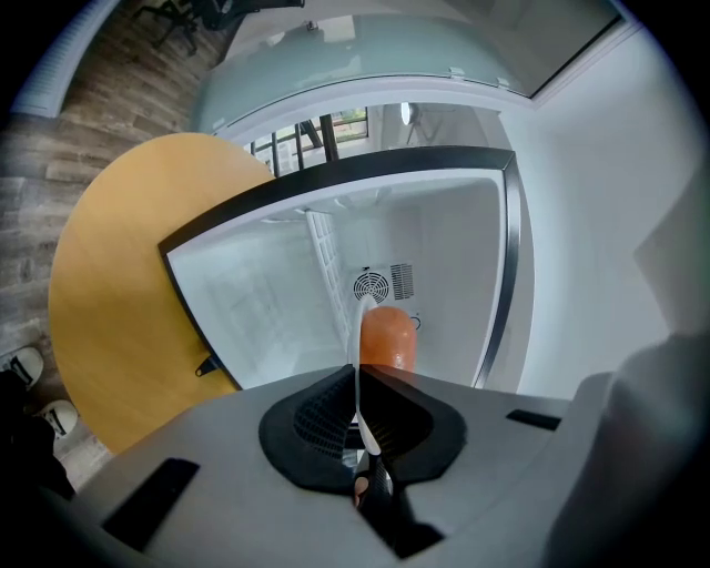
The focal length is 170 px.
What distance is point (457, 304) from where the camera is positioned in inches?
9.79

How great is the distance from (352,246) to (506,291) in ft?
0.92

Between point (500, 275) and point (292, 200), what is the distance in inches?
8.86

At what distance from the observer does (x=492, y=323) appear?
0.17 m

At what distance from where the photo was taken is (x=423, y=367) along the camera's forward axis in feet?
1.13

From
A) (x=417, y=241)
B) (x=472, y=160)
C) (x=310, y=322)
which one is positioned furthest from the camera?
(x=310, y=322)

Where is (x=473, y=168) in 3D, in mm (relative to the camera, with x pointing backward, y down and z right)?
(-114, -103, 104)

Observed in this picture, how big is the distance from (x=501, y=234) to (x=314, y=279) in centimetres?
35.1

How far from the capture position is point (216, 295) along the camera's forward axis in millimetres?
229

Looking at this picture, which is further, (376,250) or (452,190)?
(376,250)

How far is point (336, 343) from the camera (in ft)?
1.48

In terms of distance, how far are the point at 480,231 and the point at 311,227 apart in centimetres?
19.1

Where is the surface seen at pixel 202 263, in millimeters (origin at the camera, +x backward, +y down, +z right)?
(-204, -31, -238)

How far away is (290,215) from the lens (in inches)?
6.68

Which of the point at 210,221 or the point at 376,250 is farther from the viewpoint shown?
the point at 376,250

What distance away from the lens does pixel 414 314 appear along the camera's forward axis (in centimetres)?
40.5

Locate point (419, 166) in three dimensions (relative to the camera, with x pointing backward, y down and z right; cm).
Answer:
(-11.8, -9.7, 5.3)

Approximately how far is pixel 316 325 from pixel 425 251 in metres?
0.32

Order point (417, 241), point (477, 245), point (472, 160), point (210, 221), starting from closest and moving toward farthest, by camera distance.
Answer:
point (472, 160) < point (210, 221) < point (477, 245) < point (417, 241)

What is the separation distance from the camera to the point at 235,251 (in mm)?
287

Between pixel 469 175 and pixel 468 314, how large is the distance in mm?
186

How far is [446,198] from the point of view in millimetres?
200

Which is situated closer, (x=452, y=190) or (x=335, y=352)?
(x=452, y=190)
